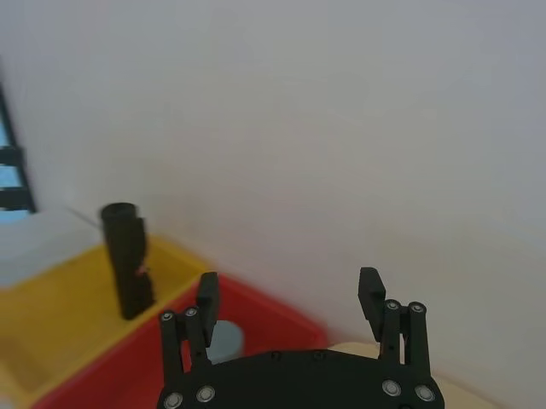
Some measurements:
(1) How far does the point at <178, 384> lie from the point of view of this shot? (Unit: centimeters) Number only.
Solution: 10.1
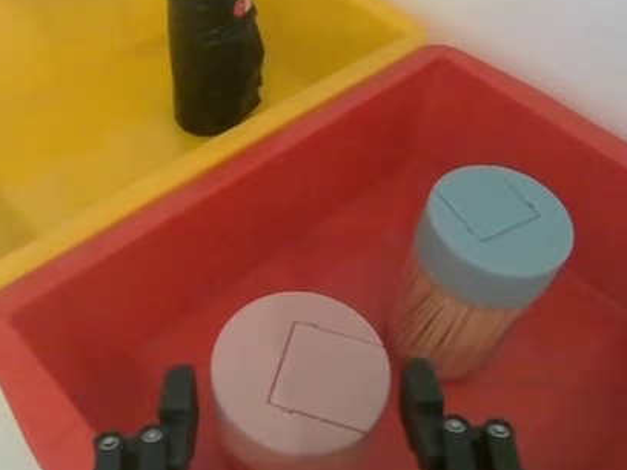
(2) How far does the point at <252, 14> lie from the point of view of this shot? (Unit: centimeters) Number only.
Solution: 31.1
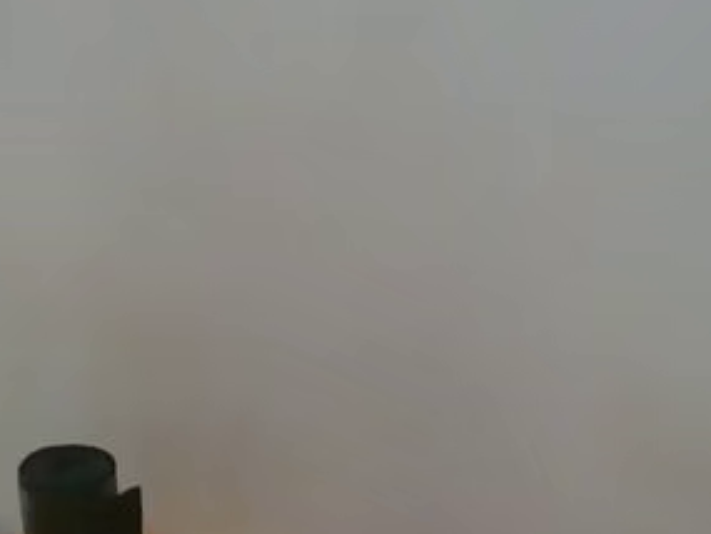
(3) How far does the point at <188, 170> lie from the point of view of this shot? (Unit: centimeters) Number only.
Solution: 49.6
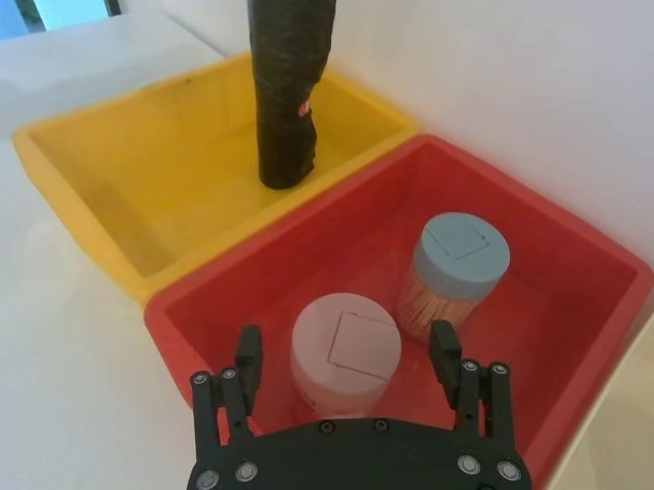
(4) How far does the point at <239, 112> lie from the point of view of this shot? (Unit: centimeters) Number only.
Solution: 36.8
